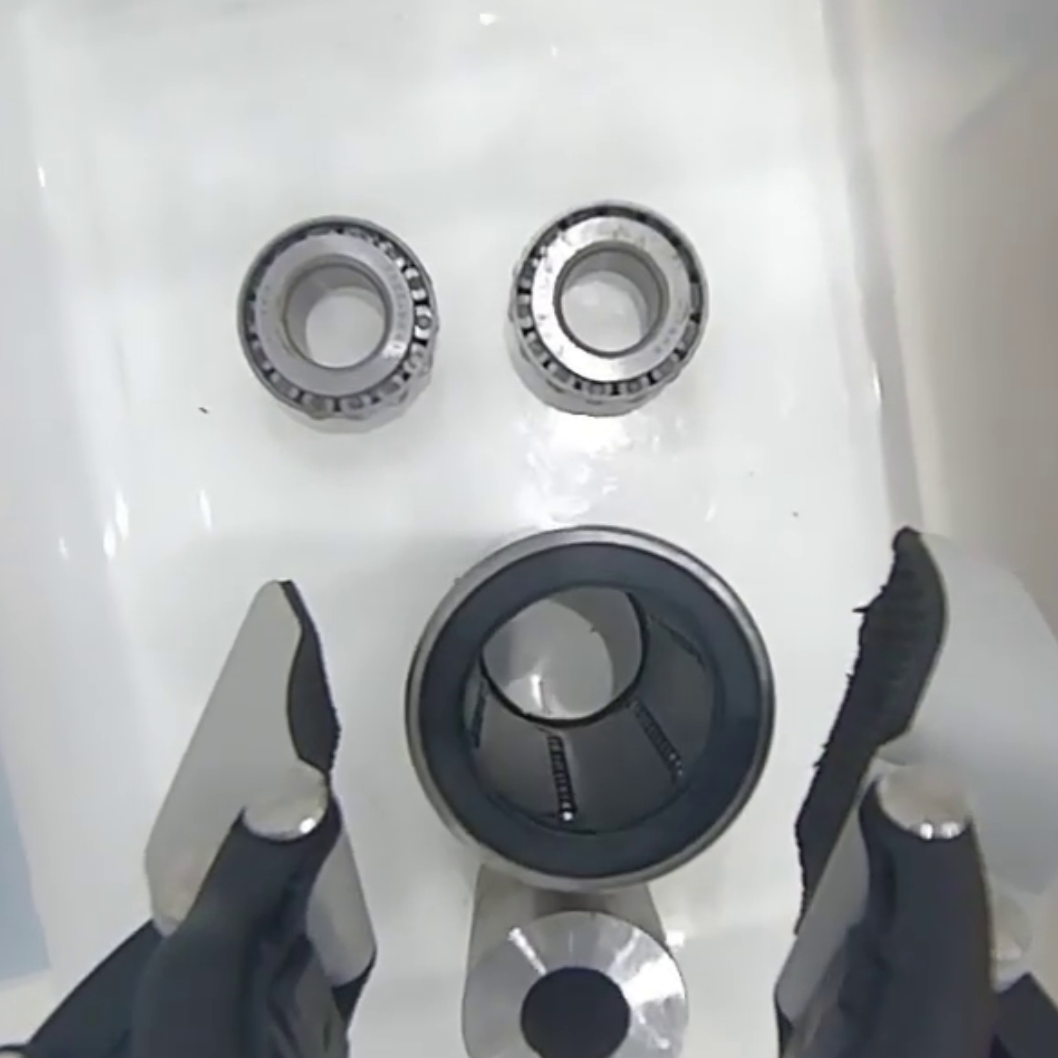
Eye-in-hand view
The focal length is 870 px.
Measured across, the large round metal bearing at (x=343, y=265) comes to 3.7 cm.
